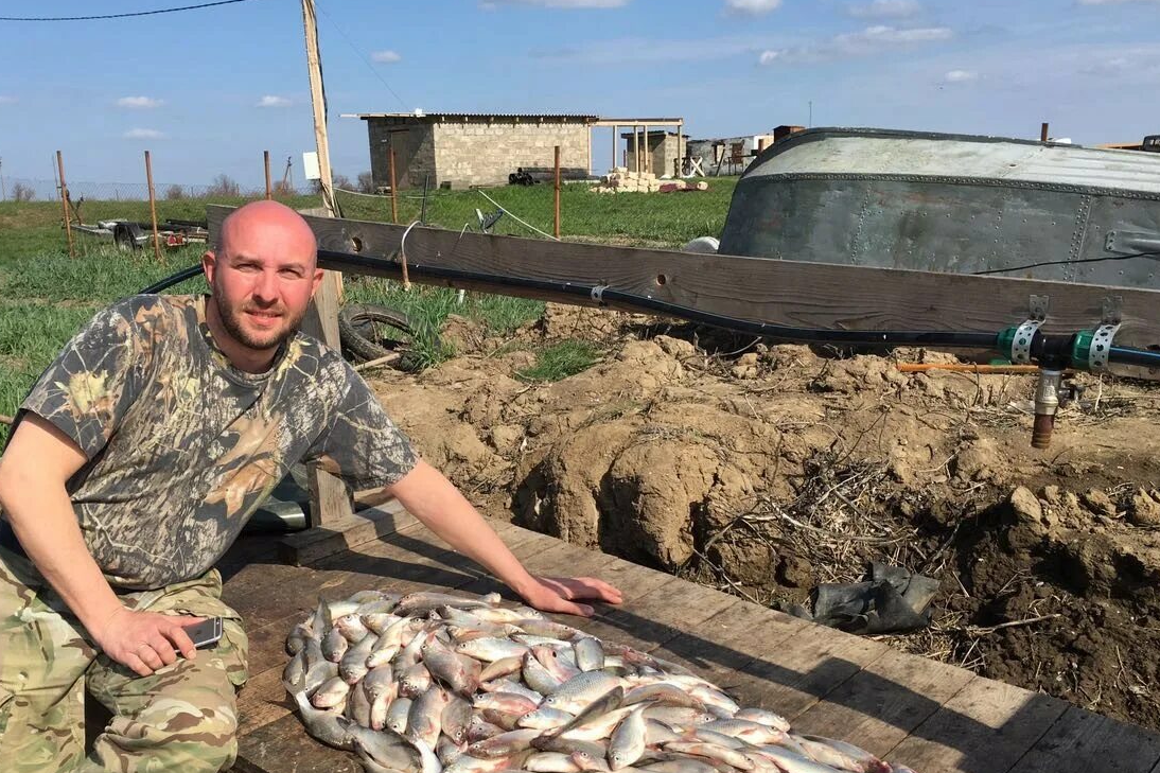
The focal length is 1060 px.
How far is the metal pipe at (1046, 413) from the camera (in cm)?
246.1
